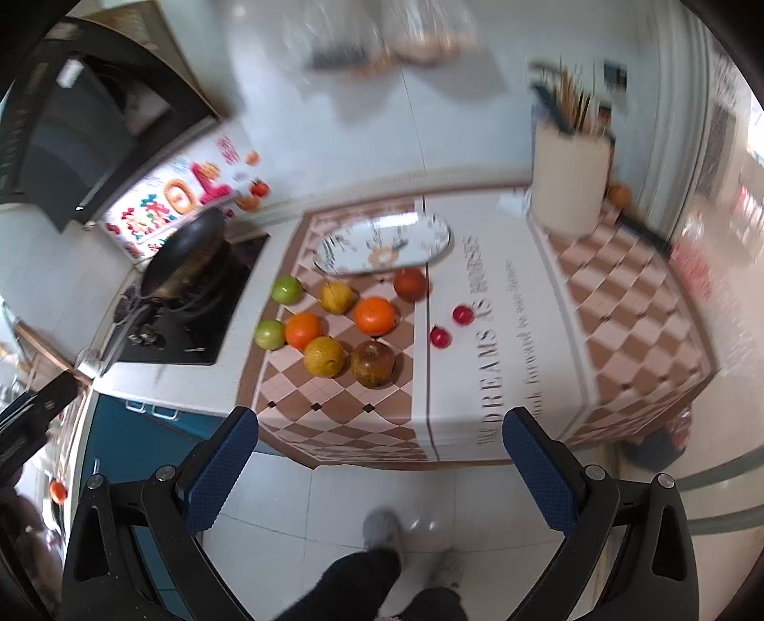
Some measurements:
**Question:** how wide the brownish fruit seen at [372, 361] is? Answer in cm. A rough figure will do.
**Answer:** 6

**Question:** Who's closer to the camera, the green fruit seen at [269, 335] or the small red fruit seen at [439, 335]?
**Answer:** small red fruit

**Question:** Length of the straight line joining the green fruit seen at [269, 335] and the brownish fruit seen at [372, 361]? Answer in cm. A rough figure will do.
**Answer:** 21

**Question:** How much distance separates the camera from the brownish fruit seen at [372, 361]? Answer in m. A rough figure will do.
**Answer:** 0.40

